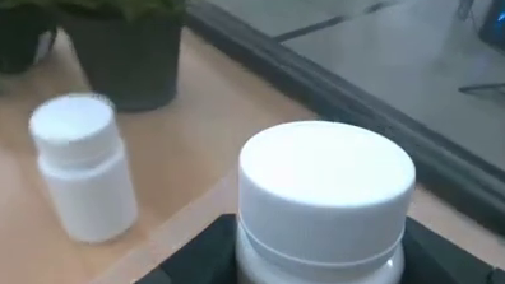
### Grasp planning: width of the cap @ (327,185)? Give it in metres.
around 0.032 metres

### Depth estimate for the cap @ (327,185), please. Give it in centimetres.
around 7.8 centimetres

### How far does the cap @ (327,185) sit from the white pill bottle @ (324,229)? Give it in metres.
around 0.008 metres

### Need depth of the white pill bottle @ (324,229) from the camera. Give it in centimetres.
around 7.5 centimetres

